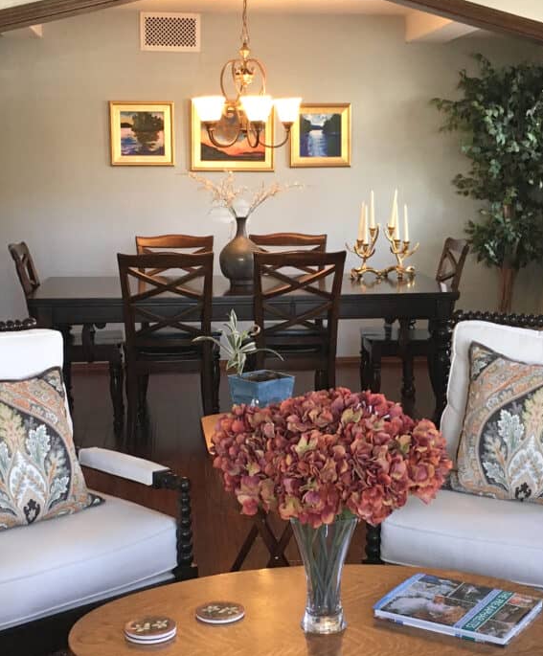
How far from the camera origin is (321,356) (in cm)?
525

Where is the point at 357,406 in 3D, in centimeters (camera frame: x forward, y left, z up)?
(191, -17, -15)

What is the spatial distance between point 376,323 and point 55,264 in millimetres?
2499

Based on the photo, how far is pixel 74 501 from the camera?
2.88 meters

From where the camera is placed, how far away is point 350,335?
7.62 metres

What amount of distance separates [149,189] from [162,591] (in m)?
5.35

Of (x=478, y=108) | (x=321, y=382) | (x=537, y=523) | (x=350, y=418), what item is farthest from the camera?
(x=478, y=108)

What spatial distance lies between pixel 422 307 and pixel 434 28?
244 centimetres

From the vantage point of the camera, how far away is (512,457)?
2.94 m

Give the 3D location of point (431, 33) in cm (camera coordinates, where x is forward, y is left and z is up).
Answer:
(687, -111, 204)

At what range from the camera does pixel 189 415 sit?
237 inches

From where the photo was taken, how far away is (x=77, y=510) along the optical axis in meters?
2.88

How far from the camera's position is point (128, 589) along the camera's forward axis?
2705mm

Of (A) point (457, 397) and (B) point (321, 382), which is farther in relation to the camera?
(B) point (321, 382)

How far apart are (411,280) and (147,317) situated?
1.62 meters

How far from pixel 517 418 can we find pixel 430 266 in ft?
15.5

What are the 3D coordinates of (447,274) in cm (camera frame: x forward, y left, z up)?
(595, -106, 32)

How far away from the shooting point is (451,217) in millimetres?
7517

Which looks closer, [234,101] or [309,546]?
[309,546]

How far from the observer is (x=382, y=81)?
290 inches

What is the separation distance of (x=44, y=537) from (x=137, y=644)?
0.73 m

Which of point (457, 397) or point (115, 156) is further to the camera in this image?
point (115, 156)

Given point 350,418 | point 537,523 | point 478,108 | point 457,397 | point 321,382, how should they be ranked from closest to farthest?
point 350,418 < point 537,523 < point 457,397 < point 321,382 < point 478,108
